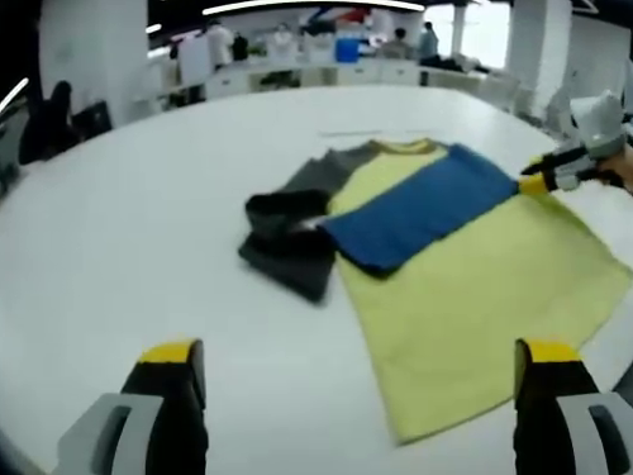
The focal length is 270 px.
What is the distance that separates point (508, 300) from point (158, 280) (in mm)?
338

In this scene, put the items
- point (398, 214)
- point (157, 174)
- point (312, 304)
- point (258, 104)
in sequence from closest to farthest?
1. point (312, 304)
2. point (398, 214)
3. point (157, 174)
4. point (258, 104)

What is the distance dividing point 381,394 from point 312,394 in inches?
1.81

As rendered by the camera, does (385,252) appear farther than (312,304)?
Yes

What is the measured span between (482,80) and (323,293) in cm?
271.7

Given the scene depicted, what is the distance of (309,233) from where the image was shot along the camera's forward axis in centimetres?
25.5

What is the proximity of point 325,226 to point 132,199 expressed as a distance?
1.156 ft

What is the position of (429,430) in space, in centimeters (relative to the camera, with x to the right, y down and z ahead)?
(6.6, 12.4, 12.7)

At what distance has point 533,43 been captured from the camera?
7.232ft

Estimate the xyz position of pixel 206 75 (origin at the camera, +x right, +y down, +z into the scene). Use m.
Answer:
(-1.009, -1.374, 1.897)

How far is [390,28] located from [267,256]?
628.8 cm

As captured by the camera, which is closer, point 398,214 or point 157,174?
point 398,214

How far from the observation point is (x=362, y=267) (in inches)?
9.52

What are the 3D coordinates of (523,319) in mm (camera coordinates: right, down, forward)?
(174, 74, 173)

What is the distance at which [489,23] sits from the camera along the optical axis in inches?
120.66

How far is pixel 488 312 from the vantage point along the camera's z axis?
18.6 centimetres

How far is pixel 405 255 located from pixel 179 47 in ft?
8.238

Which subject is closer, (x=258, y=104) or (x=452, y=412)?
(x=452, y=412)

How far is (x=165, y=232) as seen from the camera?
0.990 ft

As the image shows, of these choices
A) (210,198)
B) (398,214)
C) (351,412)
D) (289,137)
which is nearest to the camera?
(351,412)

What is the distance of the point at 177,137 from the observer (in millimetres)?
603

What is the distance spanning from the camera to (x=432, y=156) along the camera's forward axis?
409 millimetres

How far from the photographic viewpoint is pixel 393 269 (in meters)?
0.236
